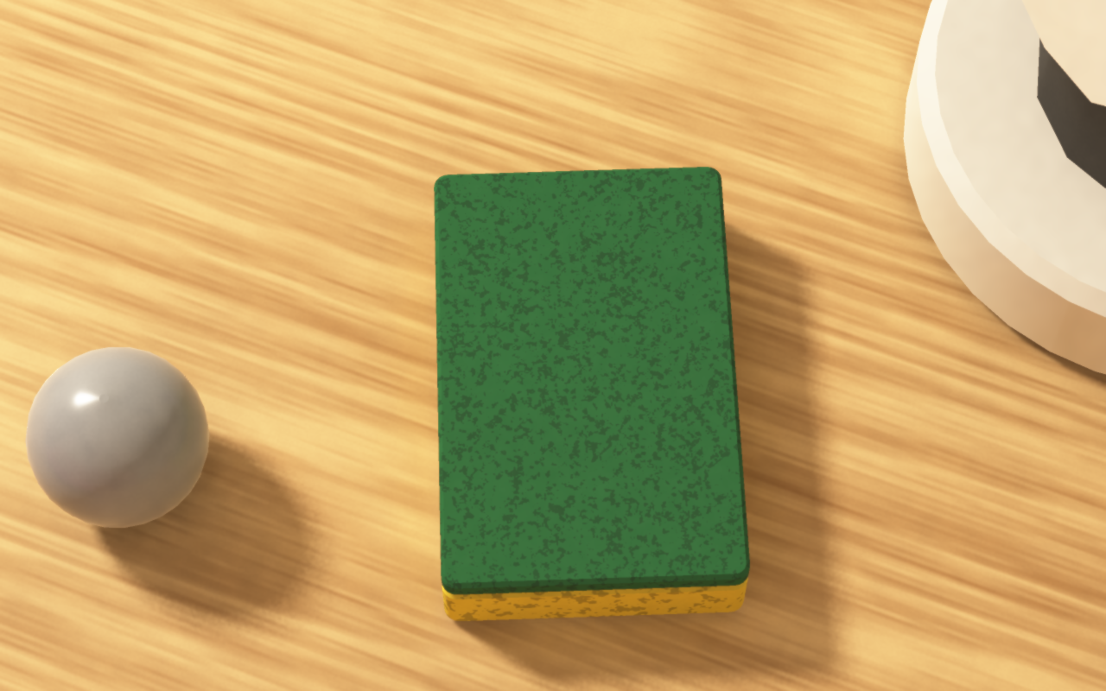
[request] How wide is the sponge from the gripper's point of view in millimeters? Tell me briefly.
[reply] Close to 71 mm.
[request] Am I right that the ball is wider than 30 mm? Reply YES or NO.
[reply] YES.
[request] Give me the longest visible dimension of the sponge. I need it in millimeters. Tell me briefly.
[reply] It comes to about 112 mm.
